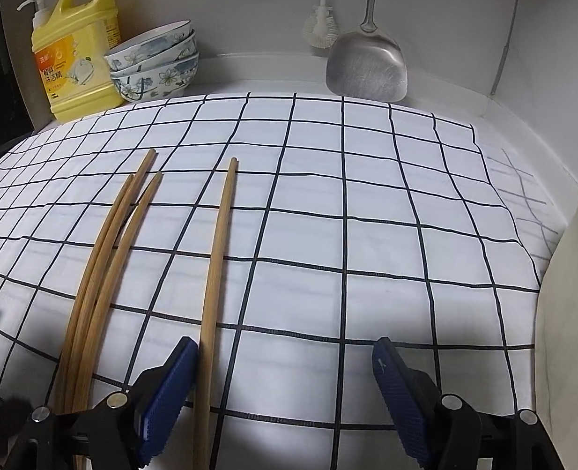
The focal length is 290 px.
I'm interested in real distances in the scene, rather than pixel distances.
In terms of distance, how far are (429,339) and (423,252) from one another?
0.055m

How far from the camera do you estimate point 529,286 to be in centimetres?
13.8

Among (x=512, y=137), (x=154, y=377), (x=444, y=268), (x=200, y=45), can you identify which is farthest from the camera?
(x=200, y=45)

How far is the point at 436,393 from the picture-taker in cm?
6.9

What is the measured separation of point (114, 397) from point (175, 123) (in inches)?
10.22

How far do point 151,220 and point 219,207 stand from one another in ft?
0.151

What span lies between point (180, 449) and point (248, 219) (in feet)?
0.421

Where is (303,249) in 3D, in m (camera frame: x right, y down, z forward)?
(0.008, 0.008, 0.156)

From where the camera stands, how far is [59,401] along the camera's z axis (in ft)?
0.286

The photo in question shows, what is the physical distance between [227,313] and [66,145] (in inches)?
12.24

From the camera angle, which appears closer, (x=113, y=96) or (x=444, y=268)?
(x=444, y=268)

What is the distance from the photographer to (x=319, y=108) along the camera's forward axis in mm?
261

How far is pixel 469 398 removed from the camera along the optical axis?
3.88 inches

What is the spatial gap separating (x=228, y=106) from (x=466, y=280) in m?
0.256

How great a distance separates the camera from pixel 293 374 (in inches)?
4.35

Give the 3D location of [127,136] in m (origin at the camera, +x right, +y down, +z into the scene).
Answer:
(-0.166, -0.108, 0.254)

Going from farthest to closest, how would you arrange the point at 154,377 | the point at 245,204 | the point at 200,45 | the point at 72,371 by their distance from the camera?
1. the point at 200,45
2. the point at 245,204
3. the point at 72,371
4. the point at 154,377

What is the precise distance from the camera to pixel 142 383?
0.241ft

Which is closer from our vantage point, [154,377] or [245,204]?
[154,377]

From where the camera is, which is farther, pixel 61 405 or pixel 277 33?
pixel 277 33

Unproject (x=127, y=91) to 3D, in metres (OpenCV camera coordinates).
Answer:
(-0.192, -0.182, 0.279)

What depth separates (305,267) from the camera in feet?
0.487

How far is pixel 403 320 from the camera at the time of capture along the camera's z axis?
12.8 centimetres
